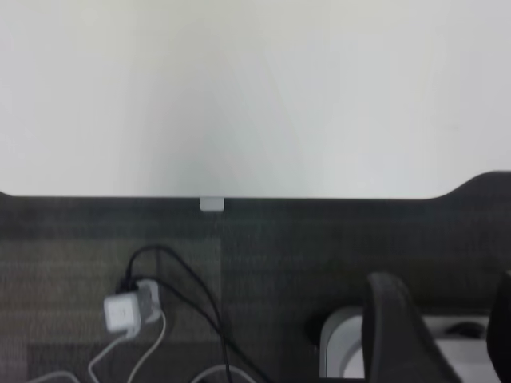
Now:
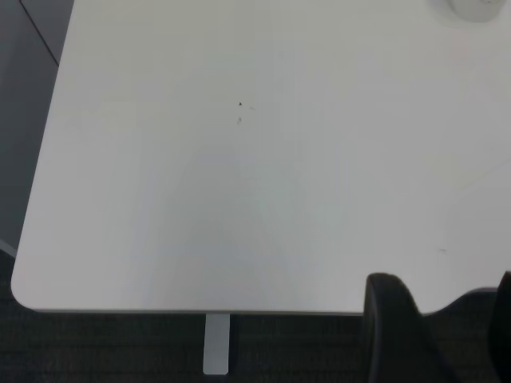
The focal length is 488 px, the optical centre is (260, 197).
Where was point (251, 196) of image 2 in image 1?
[244, 67]
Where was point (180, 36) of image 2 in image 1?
out of view
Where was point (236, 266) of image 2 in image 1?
[229, 149]
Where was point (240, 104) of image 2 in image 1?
out of view
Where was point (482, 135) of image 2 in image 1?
out of view
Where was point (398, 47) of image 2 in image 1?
out of view
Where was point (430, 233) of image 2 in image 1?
[445, 110]
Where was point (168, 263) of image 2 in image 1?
[155, 146]
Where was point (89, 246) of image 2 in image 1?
[65, 127]
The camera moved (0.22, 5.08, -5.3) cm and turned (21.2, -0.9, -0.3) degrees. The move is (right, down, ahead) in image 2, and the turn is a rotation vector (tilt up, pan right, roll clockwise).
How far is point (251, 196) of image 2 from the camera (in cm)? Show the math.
In image 1: (244, 67)
Lens distortion: small
Corrected for the turn = (244, 67) rotated by (-21.2, 0.9, 0.3) degrees = (252, 251)
Parallax in y = 251 − 196 = 55 px
Pixels from centre = 251 − 197 = 54 px
Depth = (focal length × move down − pixels from centre × move ahead) / parallax = (488 × 5.08 − 54 × (-5.3)) / 55 = (2479.04 − (-286.2)) / 55 = 2765.24 / 55 = 50.3 cm
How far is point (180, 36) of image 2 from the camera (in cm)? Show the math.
In image 1: out of view, so can't triangulate
Depth ≈ 59.5 cm
